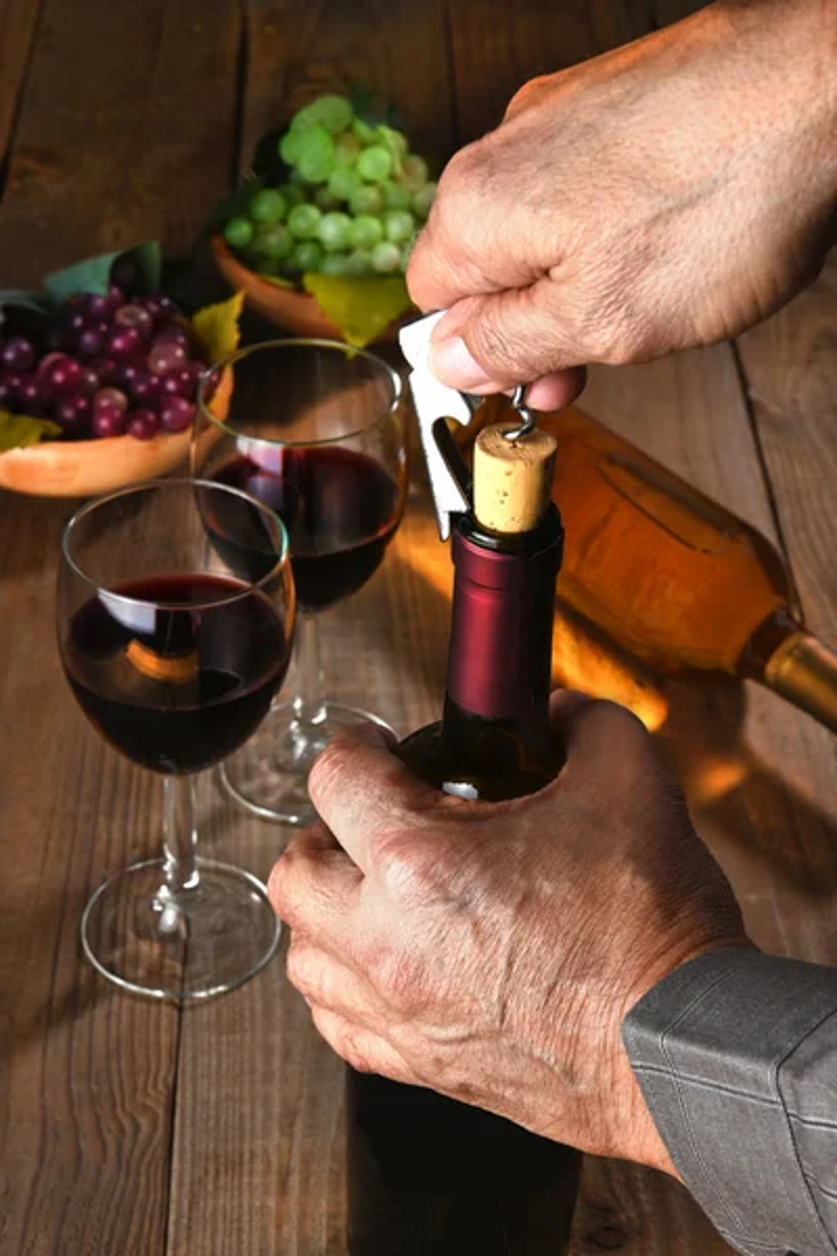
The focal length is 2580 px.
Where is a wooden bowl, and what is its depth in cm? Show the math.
Position in the image: (283, 300)
Edges: (216, 264), (392, 342)
Size in pixels = √((392 − 216)² + (342 − 264)²) = 193 px
Real size ≈ 8.7 cm
Distance = focal length × real size ÷ size in pixels = 2580 × 8.7 ÷ 193 = 116.3 cm
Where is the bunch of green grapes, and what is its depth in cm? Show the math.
Position in the image: (335, 199)
Edges: (243, 260), (409, 151)
Size in pixels = √((409 − 243)² + (260 − 151)²) = 199 px
Real size ≈ 9.1 cm
Distance = focal length × real size ÷ size in pixels = 2580 × 9.1 ÷ 199 = 118.0 cm
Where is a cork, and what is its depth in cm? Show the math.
Position in the image: (511, 478)
Edges: (507, 532), (515, 423)
Size in pixels = √((515 − 507)² + (532 − 423)²) = 109 px
Real size ≈ 3.0 cm
Distance = focal length × real size ÷ size in pixels = 2580 × 3.0 ÷ 109 = 71.0 cm
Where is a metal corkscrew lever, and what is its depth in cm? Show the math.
Position in the image: (436, 423)
Edges: (425, 319), (446, 539)
Size in pixels = √((446 − 425)² + (539 − 319)²) = 221 px
Real size ≈ 6.6 cm
Distance = focal length × real size ÷ size in pixels = 2580 × 6.6 ÷ 221 = 77.0 cm
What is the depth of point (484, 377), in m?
0.77
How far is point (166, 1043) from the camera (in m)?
0.86
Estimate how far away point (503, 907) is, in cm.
72.7
